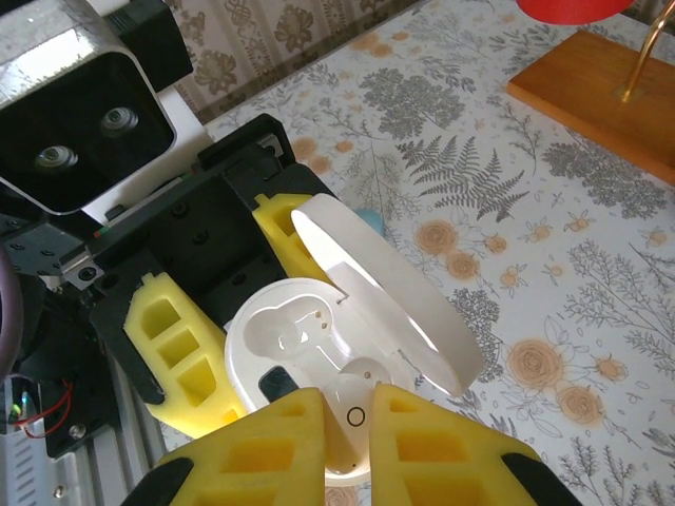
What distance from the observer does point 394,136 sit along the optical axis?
0.499 meters

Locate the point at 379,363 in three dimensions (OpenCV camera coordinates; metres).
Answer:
(0.010, 0.029, 0.109)

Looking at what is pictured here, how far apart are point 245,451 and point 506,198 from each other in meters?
0.405

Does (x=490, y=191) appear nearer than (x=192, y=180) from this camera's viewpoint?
No

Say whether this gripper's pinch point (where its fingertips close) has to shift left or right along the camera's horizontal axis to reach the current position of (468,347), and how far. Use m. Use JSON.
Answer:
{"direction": "right", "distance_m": 0.026}

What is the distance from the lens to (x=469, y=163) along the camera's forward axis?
0.452 m

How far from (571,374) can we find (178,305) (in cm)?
31.7

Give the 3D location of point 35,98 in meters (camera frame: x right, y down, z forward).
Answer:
(-0.063, -0.032, 0.084)

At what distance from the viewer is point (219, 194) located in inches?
5.91

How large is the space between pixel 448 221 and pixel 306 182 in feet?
1.007

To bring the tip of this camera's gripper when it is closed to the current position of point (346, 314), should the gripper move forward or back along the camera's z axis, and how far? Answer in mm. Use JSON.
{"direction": "forward", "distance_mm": 22}

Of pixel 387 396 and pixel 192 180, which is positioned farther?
pixel 192 180

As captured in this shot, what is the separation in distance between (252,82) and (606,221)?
0.551 m

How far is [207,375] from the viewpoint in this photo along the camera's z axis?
119 millimetres

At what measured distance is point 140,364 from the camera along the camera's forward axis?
118 mm

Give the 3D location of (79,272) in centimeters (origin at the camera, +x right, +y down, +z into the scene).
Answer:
(-8.7, 0.7, 13.6)

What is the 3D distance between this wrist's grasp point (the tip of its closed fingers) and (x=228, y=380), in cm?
4.0

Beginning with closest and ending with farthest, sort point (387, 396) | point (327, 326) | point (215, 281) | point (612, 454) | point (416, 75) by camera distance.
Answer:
point (387, 396) → point (327, 326) → point (215, 281) → point (612, 454) → point (416, 75)

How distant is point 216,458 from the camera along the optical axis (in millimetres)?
63

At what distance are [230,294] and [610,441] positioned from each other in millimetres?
299

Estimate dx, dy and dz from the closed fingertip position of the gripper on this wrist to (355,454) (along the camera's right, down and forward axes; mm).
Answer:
(2, 11, 0)

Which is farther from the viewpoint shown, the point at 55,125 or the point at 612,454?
the point at 612,454

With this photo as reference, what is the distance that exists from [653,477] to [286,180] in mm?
325

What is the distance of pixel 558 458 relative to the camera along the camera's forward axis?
298mm

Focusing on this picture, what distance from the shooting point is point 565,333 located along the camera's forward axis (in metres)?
0.340

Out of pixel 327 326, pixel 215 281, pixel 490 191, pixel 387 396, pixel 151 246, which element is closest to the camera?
pixel 387 396

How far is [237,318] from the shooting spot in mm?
119
